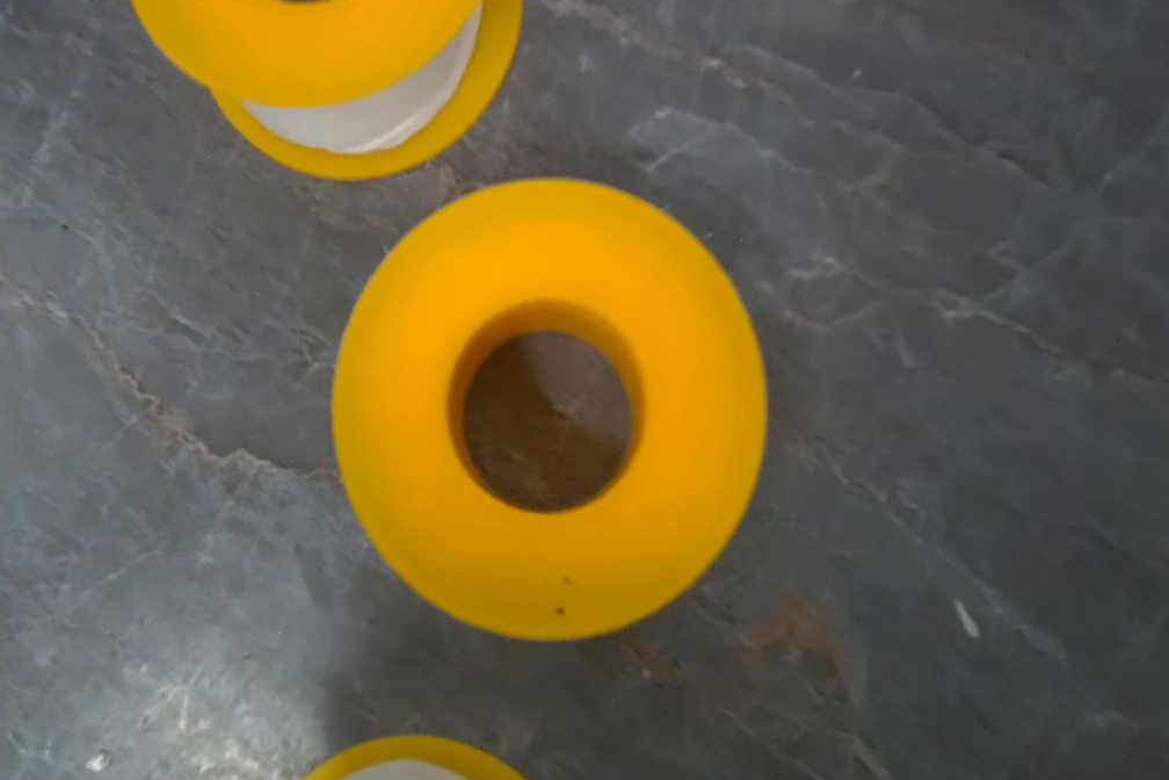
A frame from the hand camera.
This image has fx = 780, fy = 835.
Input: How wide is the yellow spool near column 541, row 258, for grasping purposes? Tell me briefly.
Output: 5.8 cm, roughly.
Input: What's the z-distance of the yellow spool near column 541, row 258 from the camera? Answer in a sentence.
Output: It's 10.6 cm away.
